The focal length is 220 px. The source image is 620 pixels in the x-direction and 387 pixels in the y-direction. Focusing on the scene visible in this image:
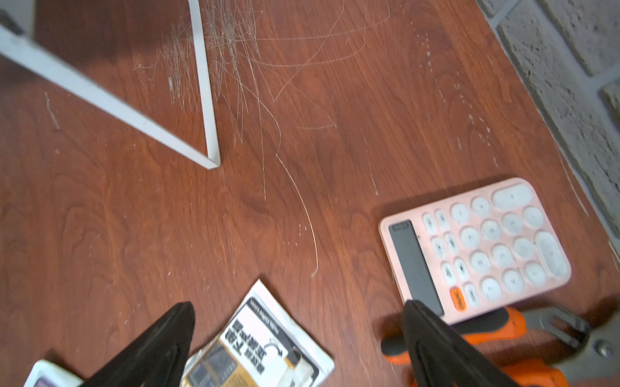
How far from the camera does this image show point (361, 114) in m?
0.230

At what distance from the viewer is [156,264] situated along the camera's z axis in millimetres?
204

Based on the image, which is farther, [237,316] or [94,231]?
[94,231]

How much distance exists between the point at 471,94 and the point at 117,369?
32.0 centimetres

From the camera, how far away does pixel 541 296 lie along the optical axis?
0.672ft

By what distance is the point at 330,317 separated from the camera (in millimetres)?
197

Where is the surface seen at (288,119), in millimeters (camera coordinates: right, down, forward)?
(-24, -72, 228)

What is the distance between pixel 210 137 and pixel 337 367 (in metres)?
0.234

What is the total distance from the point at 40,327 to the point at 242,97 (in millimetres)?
283

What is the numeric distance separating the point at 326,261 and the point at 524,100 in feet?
0.838

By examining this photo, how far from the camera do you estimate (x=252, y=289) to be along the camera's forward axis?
194mm

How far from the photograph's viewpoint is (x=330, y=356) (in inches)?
7.58

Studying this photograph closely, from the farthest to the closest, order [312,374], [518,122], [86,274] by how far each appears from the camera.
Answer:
1. [518,122]
2. [86,274]
3. [312,374]

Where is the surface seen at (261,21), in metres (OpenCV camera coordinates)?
(-0.056, -0.185, 0.248)

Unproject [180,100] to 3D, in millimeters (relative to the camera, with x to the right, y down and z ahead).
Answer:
(-143, -95, 232)

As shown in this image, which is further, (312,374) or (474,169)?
(474,169)

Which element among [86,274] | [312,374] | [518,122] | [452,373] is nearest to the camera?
[452,373]

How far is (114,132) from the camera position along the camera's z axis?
22.7cm

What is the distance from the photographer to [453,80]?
24.0 cm

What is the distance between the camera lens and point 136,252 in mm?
206

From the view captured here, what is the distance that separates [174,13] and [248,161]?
0.202m
